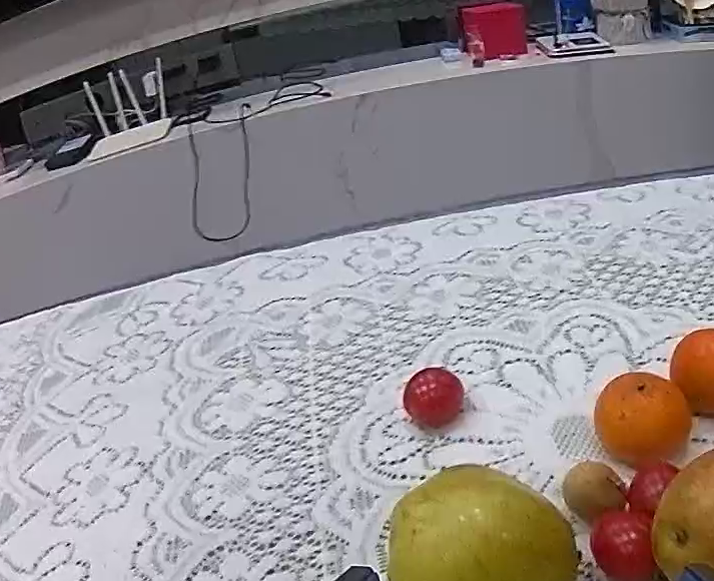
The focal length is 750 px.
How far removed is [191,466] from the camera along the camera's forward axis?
40.5cm

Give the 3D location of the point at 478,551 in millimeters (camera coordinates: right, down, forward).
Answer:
(39, 88, 239)

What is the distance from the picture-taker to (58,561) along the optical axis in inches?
14.09

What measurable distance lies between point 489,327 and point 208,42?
1.55m

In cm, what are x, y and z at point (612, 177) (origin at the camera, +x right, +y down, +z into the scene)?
(59.0, -27.7, 168.3)

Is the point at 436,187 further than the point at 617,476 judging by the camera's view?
Yes

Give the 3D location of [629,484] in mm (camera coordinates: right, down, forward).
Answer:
(122, 87, 312)

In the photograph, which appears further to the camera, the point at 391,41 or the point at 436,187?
the point at 391,41

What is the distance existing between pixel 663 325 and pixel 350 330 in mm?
201

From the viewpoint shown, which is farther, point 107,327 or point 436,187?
point 436,187

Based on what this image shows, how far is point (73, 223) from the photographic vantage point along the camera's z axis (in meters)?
1.70

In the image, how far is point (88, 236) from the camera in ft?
5.62

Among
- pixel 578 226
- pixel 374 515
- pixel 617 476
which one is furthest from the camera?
pixel 578 226

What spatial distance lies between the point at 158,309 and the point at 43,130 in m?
1.52

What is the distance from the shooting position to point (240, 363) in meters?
0.49

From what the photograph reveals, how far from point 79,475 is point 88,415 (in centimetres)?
6.5

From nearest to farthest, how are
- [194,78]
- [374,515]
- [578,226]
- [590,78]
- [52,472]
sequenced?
[374,515] → [52,472] → [578,226] → [590,78] → [194,78]

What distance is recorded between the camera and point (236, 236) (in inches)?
67.95

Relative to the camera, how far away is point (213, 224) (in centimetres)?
171.0

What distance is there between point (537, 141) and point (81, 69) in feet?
3.83

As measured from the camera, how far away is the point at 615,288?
468 mm

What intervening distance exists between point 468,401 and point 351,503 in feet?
0.30

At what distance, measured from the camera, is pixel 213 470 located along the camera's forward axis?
39.6 centimetres
